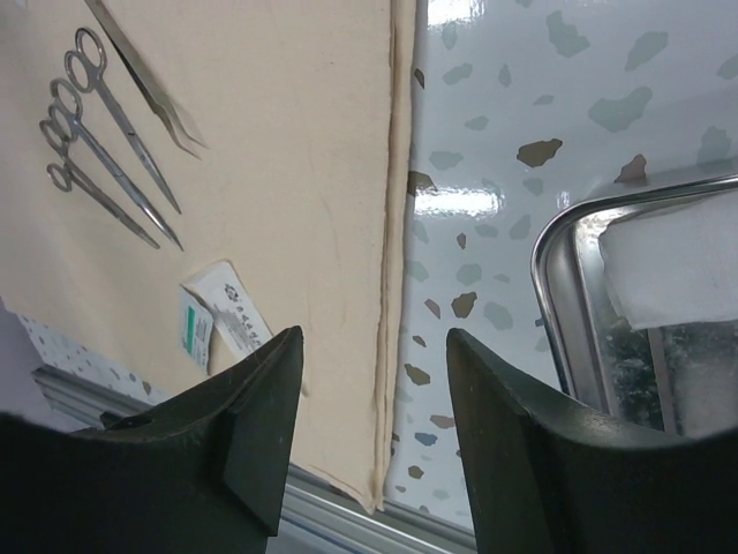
**Question:** Looking at this photo, is the spot at pixel (325, 252) farther from the camera than the spot at pixel (397, 136)?
**Answer:** yep

**Question:** Looking at this photo, is the spot at pixel (567, 281) farther from the camera than the spot at pixel (42, 304)?
**Answer:** nope

**Question:** Looking at this photo, is the spot at pixel (564, 45) farther from the camera than the spot at pixel (2, 264)?
**Answer:** nope

**Question:** Checking: how far is the spot at pixel (718, 206) from my camera right now? Don't use digits.
**Answer:** one hundred sixty-eight millimetres

**Question:** what's the real distance the spot at pixel (397, 136) to the spot at pixel (567, 281)
Don't use digits.
**Answer:** one hundred eight millimetres

